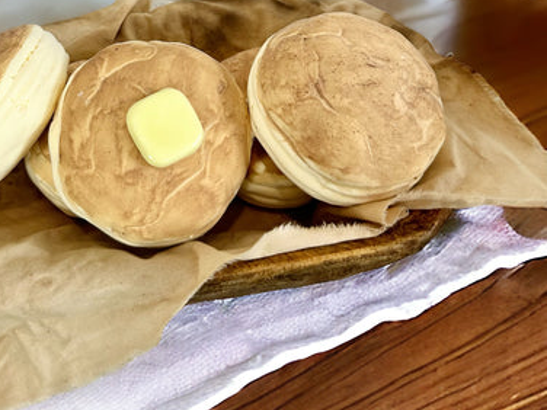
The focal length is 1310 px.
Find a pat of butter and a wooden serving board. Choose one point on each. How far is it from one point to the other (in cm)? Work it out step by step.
Pat of butter: at (165, 127), depth ≈ 52.2 cm
Wooden serving board: at (323, 259), depth ≈ 53.1 cm
Offset across the image ≈ 8.3 cm
Depth offset = 53.1 − 52.2 = 0.9 cm
Straight-line distance = √(offset across the image² + depth offset²) = √(8.3² + 0.9²) = 8.3 cm
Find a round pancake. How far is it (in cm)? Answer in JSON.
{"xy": [118, 159], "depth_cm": 52.9}
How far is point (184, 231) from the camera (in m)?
0.531
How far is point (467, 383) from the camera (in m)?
0.514
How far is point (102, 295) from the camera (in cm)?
53.3
